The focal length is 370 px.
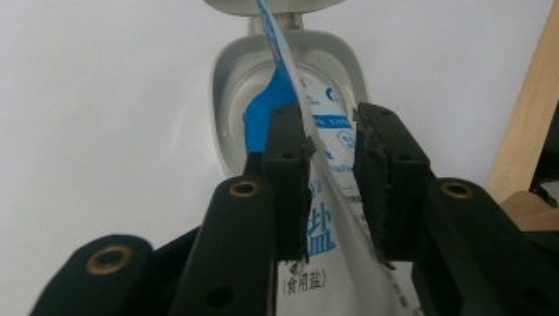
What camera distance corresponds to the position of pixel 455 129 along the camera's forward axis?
28.8cm

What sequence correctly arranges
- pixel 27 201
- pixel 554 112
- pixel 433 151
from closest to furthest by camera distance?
1. pixel 27 201
2. pixel 433 151
3. pixel 554 112

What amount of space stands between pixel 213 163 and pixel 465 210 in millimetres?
212

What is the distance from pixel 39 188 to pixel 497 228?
0.27 metres

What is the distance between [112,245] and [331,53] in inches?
5.40

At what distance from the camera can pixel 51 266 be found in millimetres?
246

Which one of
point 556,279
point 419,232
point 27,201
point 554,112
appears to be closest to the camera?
point 556,279

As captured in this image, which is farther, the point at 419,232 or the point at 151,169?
the point at 151,169

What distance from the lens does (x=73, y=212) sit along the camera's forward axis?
0.25 metres

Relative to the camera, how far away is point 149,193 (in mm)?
258

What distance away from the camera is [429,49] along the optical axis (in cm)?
29.4

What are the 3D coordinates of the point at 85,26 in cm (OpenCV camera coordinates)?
(-14.0, -9.6, 26.9)

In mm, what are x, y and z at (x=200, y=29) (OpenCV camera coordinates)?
(-60, -97, 277)

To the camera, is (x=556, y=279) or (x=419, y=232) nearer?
(x=556, y=279)

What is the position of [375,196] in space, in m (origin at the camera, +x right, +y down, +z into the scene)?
(0.024, 0.010, 0.090)

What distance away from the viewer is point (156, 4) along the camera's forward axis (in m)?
0.28

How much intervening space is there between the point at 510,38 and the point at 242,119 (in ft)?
0.87

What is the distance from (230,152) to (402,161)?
0.11 m

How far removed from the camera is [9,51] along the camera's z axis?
26.2 centimetres

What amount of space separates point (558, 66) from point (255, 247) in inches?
14.94

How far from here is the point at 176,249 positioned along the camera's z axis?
7.5cm

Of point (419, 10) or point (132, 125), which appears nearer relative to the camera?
point (132, 125)

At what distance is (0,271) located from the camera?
24.3cm
